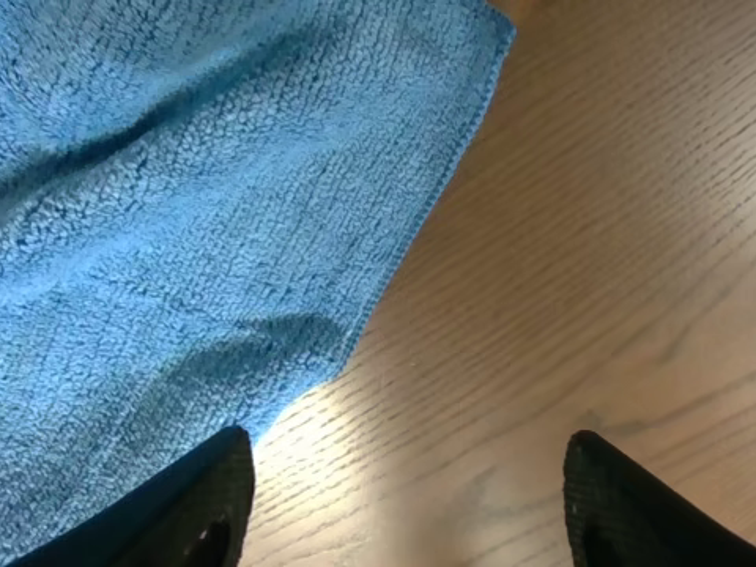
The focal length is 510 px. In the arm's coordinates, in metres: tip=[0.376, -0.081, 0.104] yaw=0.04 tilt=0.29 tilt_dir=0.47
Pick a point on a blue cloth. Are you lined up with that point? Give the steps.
Blue cloth: at (183, 155)
Where the gripper would land: (331, 288)
Offset right in the picture ≈ -0.046 m
Offset up in the picture ≈ 0.051 m
Picture right, in the arm's axes = (cos(yaw), sin(yaw)) = (cos(0.04), sin(0.04)) = (0.999, 0.040)
Picture up, in the arm's axes = (-sin(yaw), cos(yaw)) = (-0.040, 0.999)
Move = offset right · picture right + offset up · picture up = -0.046 · (0.999, 0.040) + 0.051 · (-0.040, 0.999) = (-0.048, 0.049) m
Target = tip + move = (0.376, -0.081) + (-0.048, 0.049) = (0.328, -0.032) m
Distance to move = √((-0.048)² + 0.049²) = 0.069 m
Lined up (within 0.02 m)? 0.069 ≥ 0.02, so no
